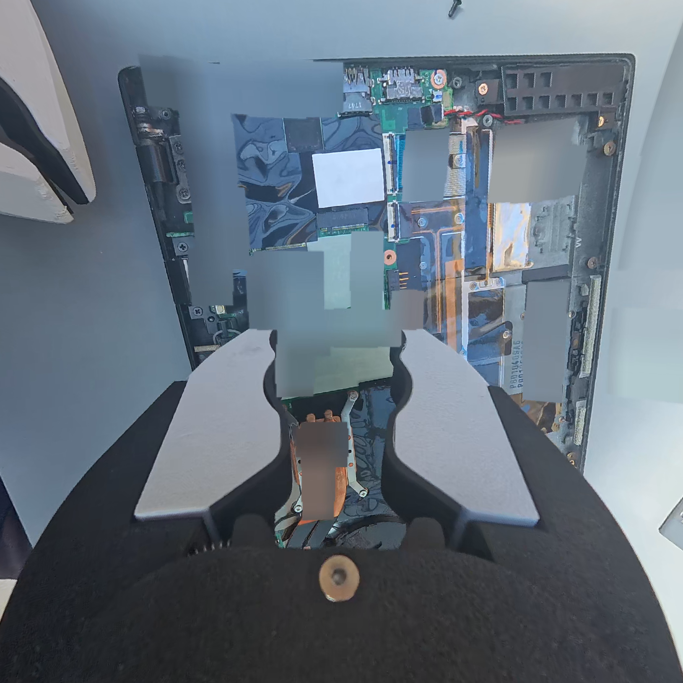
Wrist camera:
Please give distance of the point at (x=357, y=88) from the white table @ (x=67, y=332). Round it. 16cm
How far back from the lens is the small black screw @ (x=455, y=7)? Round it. 14cm
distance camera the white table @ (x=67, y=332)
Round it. 14cm
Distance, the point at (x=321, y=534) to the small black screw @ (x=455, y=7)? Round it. 25cm
